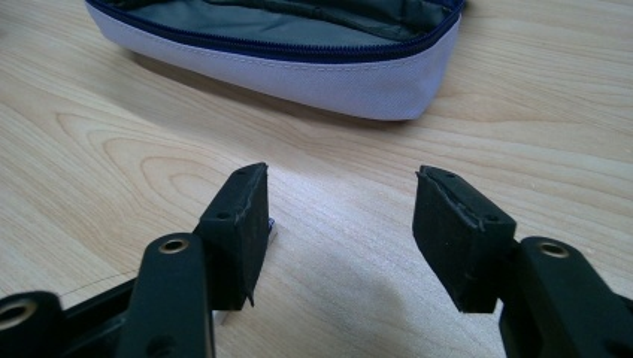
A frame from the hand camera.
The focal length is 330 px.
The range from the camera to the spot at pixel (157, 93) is 201 millimetres.
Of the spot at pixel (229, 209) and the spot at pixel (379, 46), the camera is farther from the spot at pixel (379, 46).
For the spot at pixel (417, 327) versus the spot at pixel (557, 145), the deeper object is the spot at pixel (557, 145).
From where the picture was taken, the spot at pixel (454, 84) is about 192 millimetres away.
